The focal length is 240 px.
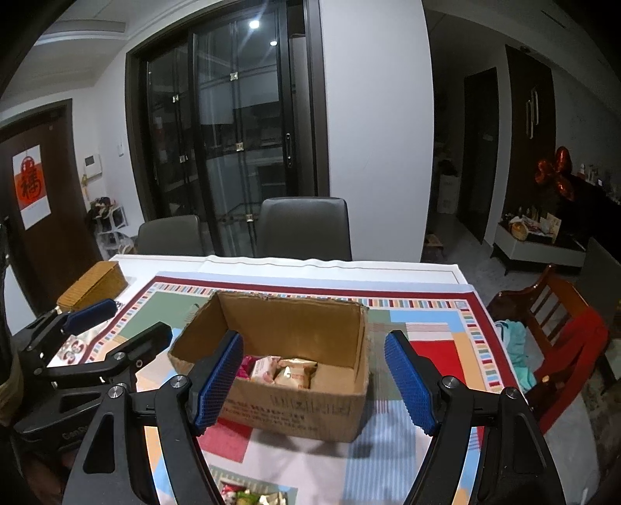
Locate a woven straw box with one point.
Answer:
[92,285]

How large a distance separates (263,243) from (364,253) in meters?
0.74

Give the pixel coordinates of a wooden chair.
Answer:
[559,310]

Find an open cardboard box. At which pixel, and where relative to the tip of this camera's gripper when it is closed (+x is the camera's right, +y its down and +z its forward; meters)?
[294, 407], offset (-0.021, 0.110, 0.090)

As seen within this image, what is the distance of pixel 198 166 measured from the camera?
4.723ft

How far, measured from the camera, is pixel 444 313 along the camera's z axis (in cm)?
48.1

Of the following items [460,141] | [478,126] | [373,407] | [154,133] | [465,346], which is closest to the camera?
[373,407]

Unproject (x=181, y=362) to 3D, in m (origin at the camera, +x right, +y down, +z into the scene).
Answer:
(-0.150, 0.108, 0.227)

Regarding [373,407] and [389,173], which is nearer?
[373,407]

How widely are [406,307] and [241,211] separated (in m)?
1.43

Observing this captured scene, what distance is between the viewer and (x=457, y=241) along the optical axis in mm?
2367

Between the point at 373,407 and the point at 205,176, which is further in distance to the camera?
the point at 205,176

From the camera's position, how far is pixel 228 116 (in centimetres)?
125.4

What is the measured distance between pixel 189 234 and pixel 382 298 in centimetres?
75.6

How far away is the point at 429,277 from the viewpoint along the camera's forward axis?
1.985 ft

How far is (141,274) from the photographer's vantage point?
702mm

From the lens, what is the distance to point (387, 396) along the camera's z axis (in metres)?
0.33

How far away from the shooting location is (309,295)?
0.57m

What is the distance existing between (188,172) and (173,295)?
1346mm

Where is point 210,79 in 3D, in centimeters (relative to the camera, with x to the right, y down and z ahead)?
(-68.8, -124.6, 110.8)
